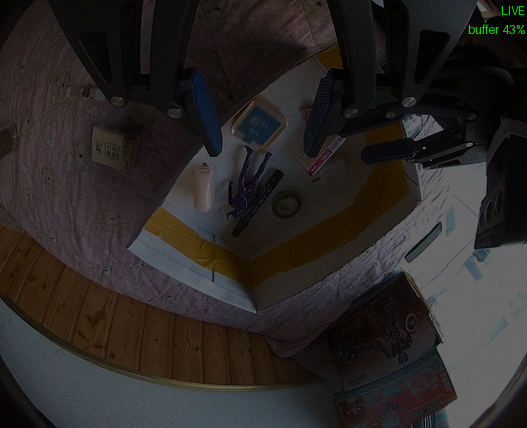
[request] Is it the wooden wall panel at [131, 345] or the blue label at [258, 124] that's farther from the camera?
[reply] the wooden wall panel
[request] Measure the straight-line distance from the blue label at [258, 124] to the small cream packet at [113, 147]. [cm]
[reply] 19.6 centimeters
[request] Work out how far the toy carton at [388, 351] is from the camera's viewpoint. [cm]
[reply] 48.0 centimeters
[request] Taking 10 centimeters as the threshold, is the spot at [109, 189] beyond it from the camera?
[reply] yes
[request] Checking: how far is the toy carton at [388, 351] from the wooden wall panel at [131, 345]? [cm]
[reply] 81.7 centimeters
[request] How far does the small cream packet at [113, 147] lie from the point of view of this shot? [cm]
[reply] 20.9 centimeters
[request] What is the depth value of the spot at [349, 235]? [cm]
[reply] 27.1 centimeters
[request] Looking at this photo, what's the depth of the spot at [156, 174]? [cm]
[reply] 26.9 centimeters
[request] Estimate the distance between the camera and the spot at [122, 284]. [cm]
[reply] 39.6 centimeters
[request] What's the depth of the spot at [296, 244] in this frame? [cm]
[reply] 33.2 centimeters
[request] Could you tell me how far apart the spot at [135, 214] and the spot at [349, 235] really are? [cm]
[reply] 34.7 centimeters
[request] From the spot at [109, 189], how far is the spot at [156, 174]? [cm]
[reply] 9.9 centimeters
